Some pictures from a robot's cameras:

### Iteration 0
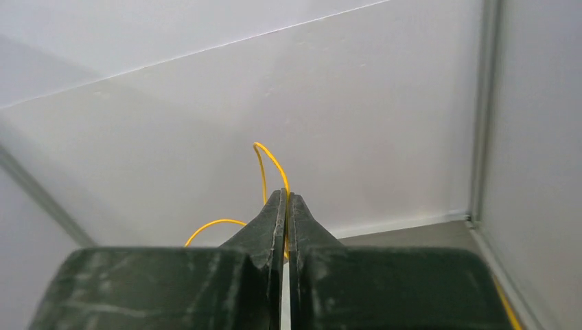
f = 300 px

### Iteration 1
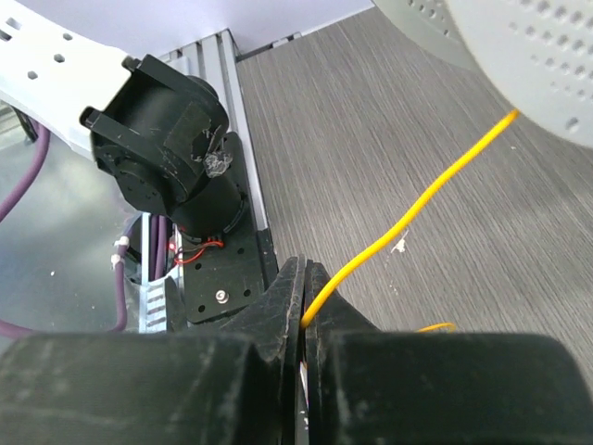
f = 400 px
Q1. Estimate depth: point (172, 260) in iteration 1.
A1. 369 mm

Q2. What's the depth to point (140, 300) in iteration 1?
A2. 358 mm

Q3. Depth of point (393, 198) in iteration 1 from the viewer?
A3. 334 mm

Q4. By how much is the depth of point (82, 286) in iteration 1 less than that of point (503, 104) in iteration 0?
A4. 162 mm

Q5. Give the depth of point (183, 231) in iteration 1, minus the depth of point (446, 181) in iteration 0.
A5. -417 mm

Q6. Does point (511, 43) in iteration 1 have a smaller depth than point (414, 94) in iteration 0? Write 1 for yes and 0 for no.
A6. 1

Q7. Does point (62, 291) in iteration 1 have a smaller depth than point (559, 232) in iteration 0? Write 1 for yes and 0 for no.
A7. 1

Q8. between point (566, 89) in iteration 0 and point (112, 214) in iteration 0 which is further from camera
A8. point (112, 214) in iteration 0

